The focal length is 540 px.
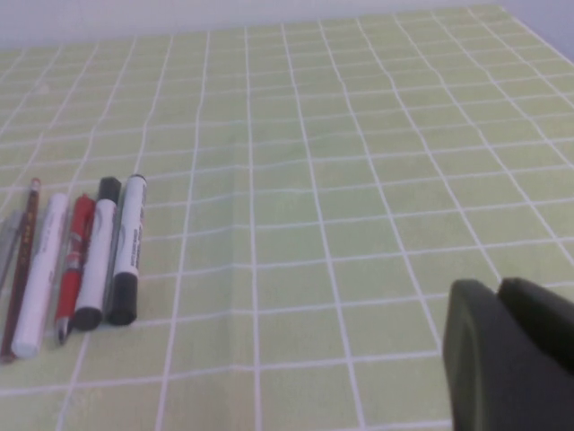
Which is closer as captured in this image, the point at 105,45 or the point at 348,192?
the point at 348,192

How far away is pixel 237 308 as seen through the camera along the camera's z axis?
31.5 cm

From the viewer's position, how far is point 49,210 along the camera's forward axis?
1.264ft

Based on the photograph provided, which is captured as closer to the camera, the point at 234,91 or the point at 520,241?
the point at 520,241

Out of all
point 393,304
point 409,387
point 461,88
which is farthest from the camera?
point 461,88

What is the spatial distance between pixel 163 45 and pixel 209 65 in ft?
0.332

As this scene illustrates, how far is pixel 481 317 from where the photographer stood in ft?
0.312

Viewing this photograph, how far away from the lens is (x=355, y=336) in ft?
0.958

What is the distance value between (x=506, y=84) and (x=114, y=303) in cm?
41.8

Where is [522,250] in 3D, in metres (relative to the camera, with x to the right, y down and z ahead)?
(0.149, 0.018, 0.337)

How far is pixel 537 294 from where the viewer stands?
0.340ft

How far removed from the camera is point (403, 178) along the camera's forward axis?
16.12 inches

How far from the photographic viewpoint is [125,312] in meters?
0.306

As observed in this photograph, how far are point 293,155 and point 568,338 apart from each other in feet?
1.206

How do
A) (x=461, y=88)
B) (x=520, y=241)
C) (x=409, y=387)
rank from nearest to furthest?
1. (x=409, y=387)
2. (x=520, y=241)
3. (x=461, y=88)

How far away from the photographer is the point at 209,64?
2.056ft

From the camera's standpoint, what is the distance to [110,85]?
1.953ft

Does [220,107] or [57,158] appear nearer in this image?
[57,158]

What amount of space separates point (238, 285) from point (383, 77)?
1.063 ft

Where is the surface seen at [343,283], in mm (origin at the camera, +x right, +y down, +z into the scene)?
(38, 37, 325)

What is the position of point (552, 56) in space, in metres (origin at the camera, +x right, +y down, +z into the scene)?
(0.284, -0.173, 0.571)

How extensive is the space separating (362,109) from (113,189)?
24.0 cm

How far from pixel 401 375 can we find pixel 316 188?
174mm
